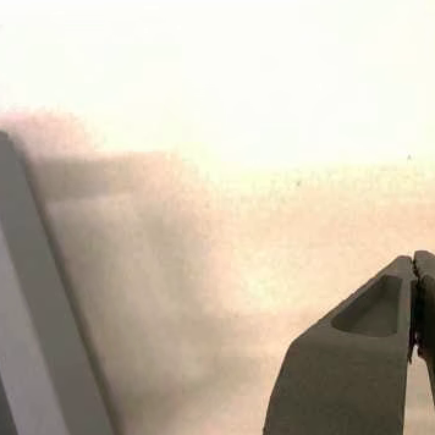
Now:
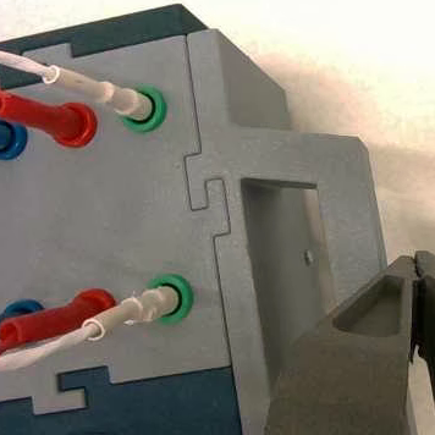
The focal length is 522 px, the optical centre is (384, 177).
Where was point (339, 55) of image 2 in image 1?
[11, 102]
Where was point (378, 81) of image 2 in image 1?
[46, 112]
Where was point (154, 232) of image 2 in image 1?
out of view
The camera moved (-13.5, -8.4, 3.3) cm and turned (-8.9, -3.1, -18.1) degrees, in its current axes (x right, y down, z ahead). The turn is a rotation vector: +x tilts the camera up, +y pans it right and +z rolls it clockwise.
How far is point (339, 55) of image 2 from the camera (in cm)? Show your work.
In image 1: (11, 102)
Lens distortion: too large to triangulate
Depth by eye ≈ 23.8 cm
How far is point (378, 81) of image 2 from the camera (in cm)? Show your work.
In image 1: (46, 112)
Lens distortion: small
With the camera's turn undone = (46, 112) rotated by (8.9, 3.1, 18.1) degrees = (119, -69)
Shift in x = 119 − 378 = -259 px
Pixels from centre = 119 − 384 = -265 px
Depth = (focal length × move right − pixels from centre × move ahead) ÷ shift = (522 × (-13.5) − (-265) × 3.3) ÷ (-259) = (-7047 − (-874.5)) ÷ (-259) = -6172.5 ÷ (-259) = 23.8 cm
